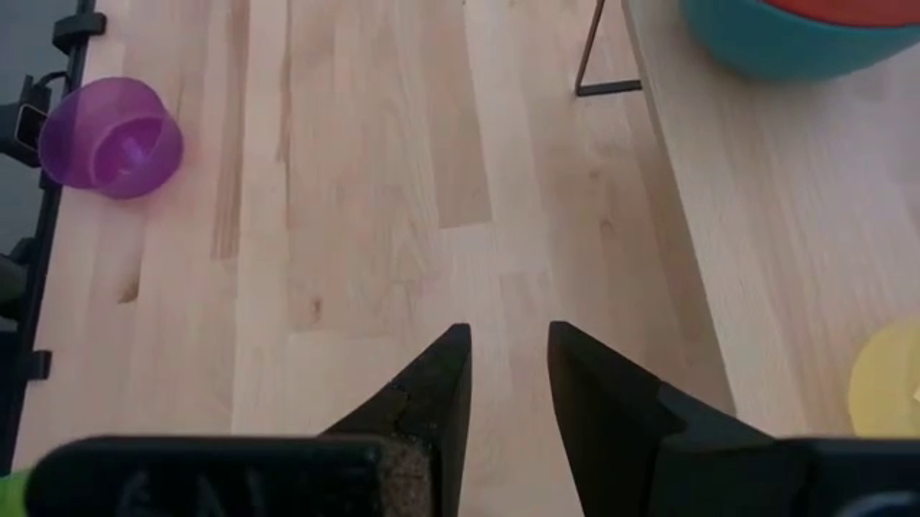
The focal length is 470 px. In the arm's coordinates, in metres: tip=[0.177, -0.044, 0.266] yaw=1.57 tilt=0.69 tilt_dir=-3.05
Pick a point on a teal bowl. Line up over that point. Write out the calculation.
Teal bowl: at (778, 45)
Spot straight below the gripper: (502, 398)
Error right in the image ≈ 0.132 m
Error up in the image ≈ 0.149 m
Image right, in the arm's axes = (cos(yaw), sin(yaw)) = (cos(1.57), sin(1.57)) = (0.001, 1.000)
Image up, in the arm's axes = (-sin(yaw), cos(yaw)) = (-1.000, 0.001)
Move = error right × image right + error up × image up = 0.132 × (0.001, 1.000) + 0.149 × (-1.000, 0.001) = (-0.149, 0.132) m
New position = tip + move = (0.177, -0.044) + (-0.149, 0.132) = (0.028, 0.088) m
Distance to move = √((-0.149)² + 0.132²) = 0.199 m
Lined up to begin with (within 0.02 m)? 0.199 ≥ 0.02, so no
